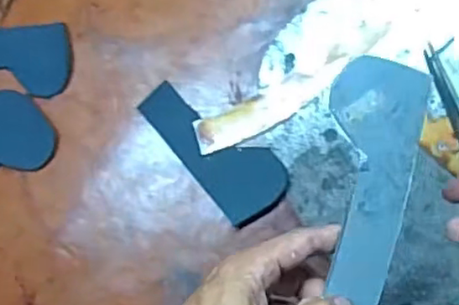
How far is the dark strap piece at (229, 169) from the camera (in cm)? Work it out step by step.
Opposite edges: (164, 81), (271, 211)
Actual size ~ 13.0 cm
Size in the image = sqrt((271 - 164)**2 + (211 - 81)**2) = 168 px
Focal length ~ 630 px
Depth = focal length * actual size / size in the image = 630 * 13.0 / 168 = 48.8 cm
